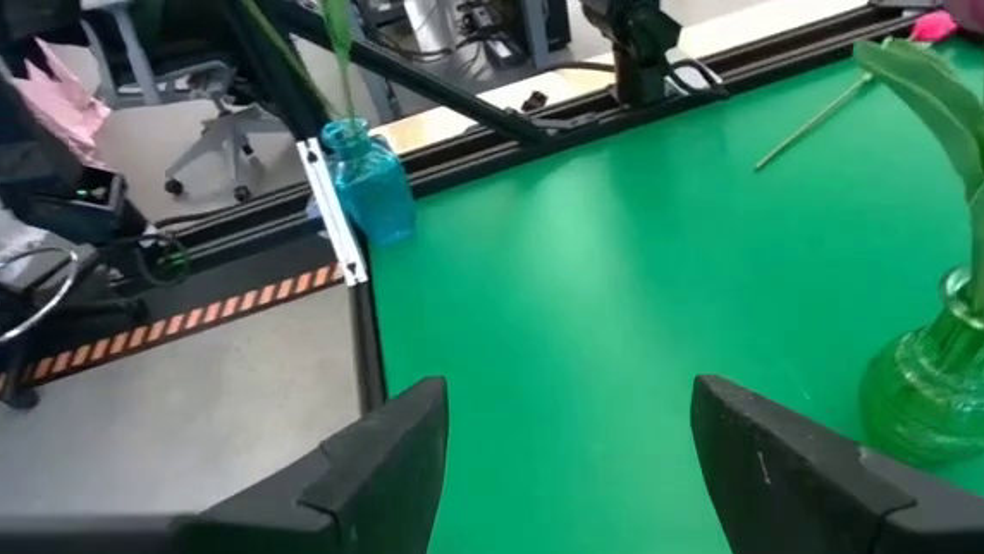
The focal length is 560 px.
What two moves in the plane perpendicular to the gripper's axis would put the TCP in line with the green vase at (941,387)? 21.5 cm to the right, then 9.1 cm down
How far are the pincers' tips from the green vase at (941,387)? ~28.7 cm
